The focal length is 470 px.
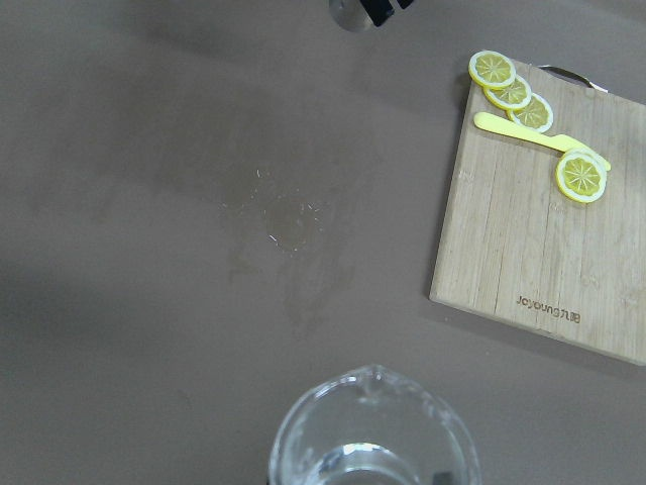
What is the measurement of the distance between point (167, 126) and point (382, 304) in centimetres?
29.2

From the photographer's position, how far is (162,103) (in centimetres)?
50.3

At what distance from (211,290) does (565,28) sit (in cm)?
58.5

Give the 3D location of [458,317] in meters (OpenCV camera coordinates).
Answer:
(0.137, 0.078, 0.476)

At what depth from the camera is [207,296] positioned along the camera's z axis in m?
0.443

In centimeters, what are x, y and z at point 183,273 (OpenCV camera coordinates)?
(-13.5, 3.1, 44.7)

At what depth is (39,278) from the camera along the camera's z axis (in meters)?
0.424

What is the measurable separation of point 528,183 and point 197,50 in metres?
0.404

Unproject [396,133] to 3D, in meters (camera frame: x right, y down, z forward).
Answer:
(0.083, -0.124, 0.538)

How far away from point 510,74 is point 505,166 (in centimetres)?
12.2

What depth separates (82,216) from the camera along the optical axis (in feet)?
1.473

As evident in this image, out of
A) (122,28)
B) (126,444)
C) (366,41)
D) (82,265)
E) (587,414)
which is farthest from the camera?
(366,41)

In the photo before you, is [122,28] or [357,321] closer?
[357,321]

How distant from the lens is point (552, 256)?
19.61 inches

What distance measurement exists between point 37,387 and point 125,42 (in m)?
0.368

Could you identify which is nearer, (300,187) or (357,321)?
(357,321)

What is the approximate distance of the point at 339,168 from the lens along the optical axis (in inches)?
20.15

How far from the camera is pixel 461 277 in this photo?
0.474 m

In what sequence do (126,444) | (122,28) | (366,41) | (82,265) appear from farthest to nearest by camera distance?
(366,41) > (122,28) > (82,265) > (126,444)

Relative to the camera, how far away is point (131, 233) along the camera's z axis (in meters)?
0.452

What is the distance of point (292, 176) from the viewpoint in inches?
19.66

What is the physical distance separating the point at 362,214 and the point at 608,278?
27.2 centimetres
